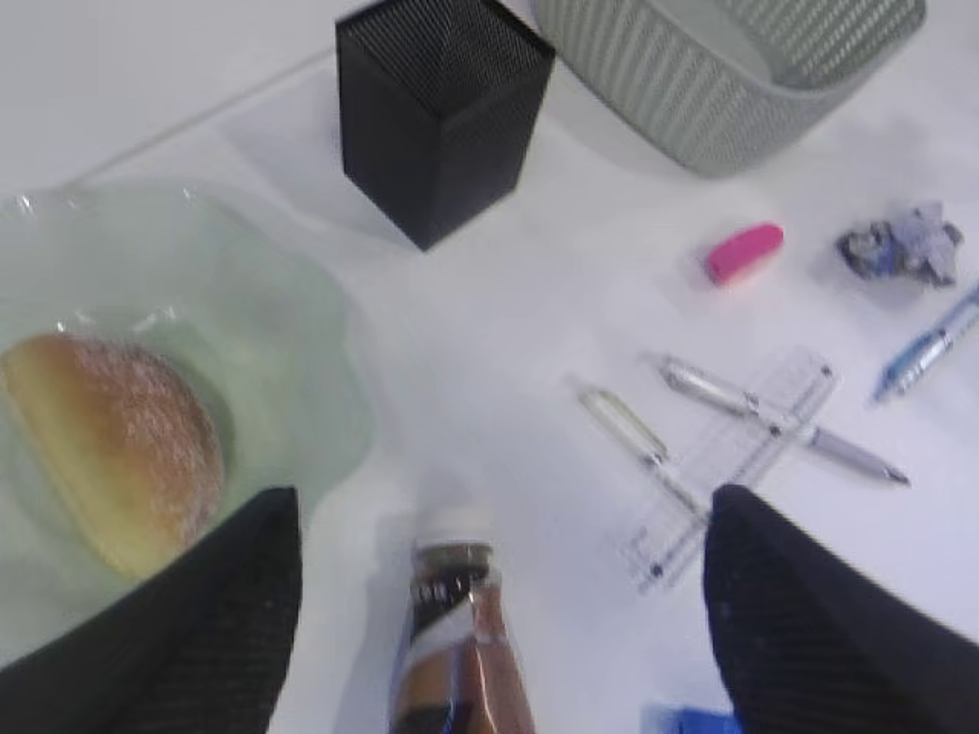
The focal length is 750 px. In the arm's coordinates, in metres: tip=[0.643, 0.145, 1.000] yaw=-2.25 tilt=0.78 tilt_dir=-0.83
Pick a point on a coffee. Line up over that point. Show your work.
Coffee: at (459, 644)
Spot straight below the gripper: (422, 610)
Error right in the image ≈ 0.014 m
Error up in the image ≈ -0.012 m
Image right, in the arm's axes = (cos(yaw), sin(yaw)) = (cos(-2.25), sin(-2.25)) = (-0.628, -0.778)
Image up, in the arm's axes = (-sin(yaw), cos(yaw)) = (0.778, -0.628)
Move = error right * image right + error up * image up = 0.014 * (-0.628, -0.778) + (-0.012) * (0.778, -0.628) = (-0.018, -0.003) m
Goal = tip + move = (0.643, 0.145) + (-0.018, -0.003) = (0.625, 0.142) m
Length of the move = sqrt((-0.018)^2 + (-0.003)^2) = 0.018 m
Already lined up (within 0.02 m)? 0.018 < 0.02, so yes
